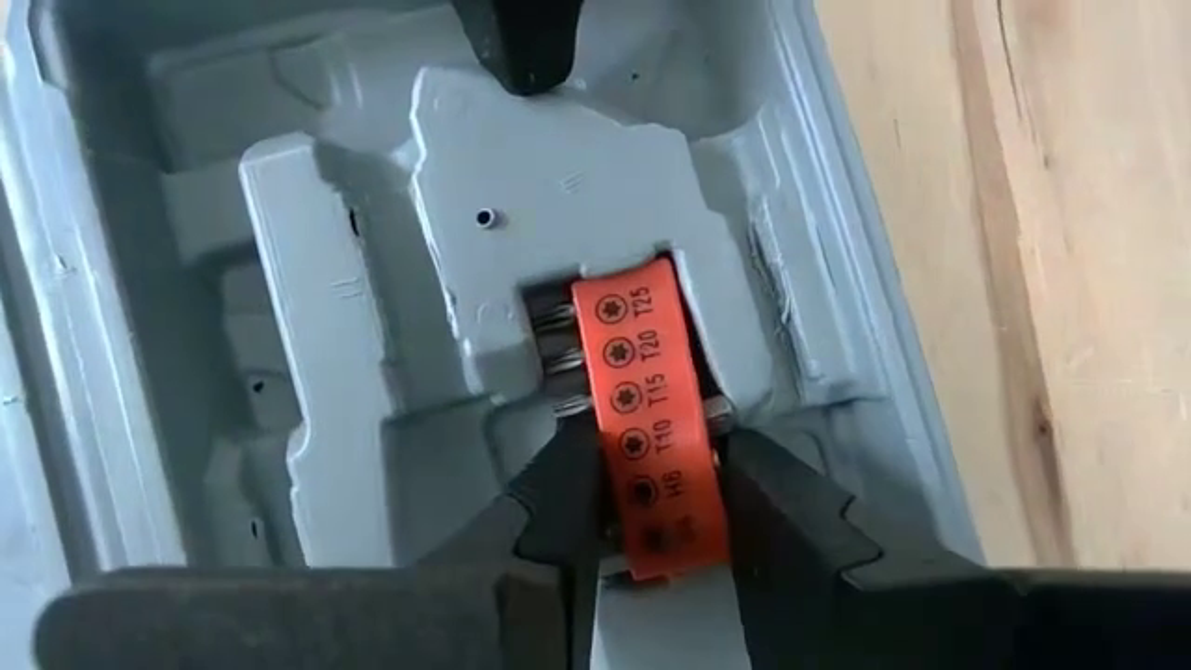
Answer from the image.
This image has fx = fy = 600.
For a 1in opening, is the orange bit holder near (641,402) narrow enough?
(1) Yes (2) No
1
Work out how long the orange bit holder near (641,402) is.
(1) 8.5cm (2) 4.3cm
2
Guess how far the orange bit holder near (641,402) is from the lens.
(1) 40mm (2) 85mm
2
